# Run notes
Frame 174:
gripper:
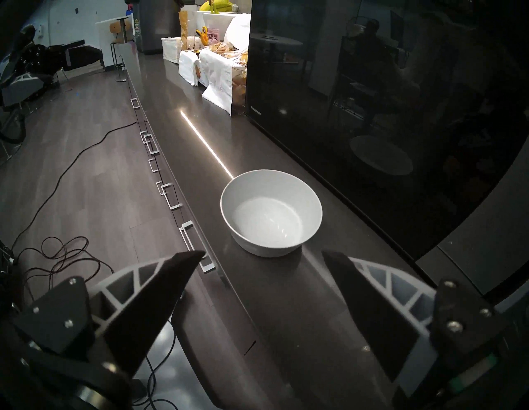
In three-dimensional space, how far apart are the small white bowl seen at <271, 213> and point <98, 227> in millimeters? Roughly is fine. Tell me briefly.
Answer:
Approximately 1435 millimetres.
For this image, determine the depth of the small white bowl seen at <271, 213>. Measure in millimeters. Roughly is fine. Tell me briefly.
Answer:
The depth is 280 millimetres.
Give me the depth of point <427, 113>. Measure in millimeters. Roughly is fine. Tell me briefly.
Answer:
The depth is 169 millimetres.
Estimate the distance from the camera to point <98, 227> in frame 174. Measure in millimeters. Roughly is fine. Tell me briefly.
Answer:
1196 millimetres, roughly.
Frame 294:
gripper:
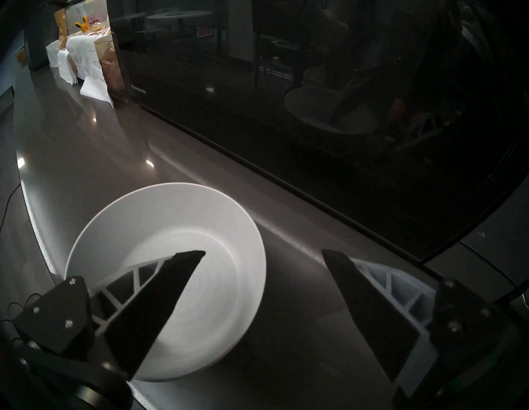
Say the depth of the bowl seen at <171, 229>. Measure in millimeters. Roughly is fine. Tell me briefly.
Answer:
About 162 millimetres from the camera.
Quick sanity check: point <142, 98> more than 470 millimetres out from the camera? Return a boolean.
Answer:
false
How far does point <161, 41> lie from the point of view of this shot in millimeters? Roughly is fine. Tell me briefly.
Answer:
Depth: 170 millimetres.
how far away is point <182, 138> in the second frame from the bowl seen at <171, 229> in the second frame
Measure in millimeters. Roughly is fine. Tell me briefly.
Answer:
It's about 136 millimetres.
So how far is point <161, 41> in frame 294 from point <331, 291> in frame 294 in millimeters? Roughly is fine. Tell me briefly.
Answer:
Around 273 millimetres, point to point.
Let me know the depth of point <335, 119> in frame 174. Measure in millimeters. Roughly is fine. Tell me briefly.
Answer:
264 millimetres or so.
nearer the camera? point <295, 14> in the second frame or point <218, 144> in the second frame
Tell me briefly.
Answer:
That's point <295, 14> in the second frame.
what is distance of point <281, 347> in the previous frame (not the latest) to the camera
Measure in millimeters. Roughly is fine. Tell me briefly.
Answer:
Depth: 173 millimetres.
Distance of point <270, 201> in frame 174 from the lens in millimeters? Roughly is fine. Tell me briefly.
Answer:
About 290 millimetres from the camera.
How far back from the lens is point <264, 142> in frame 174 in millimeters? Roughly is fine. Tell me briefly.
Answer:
I'd estimate 405 millimetres.
